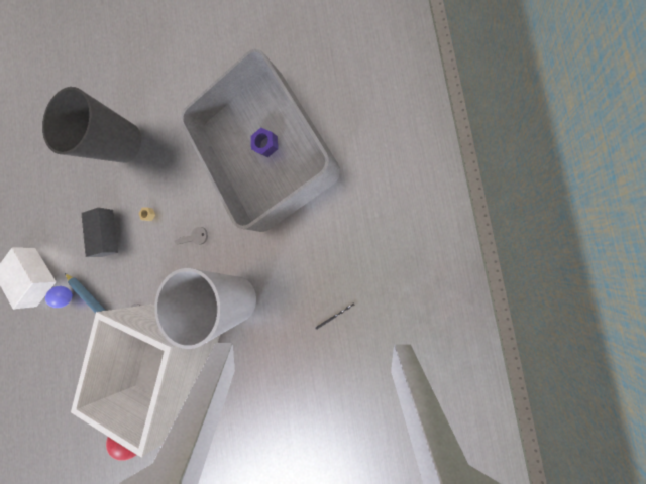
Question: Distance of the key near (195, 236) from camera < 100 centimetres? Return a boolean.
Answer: True

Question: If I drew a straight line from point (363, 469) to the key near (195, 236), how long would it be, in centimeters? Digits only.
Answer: 30.4

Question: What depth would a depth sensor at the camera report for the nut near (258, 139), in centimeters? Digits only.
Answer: 38.3

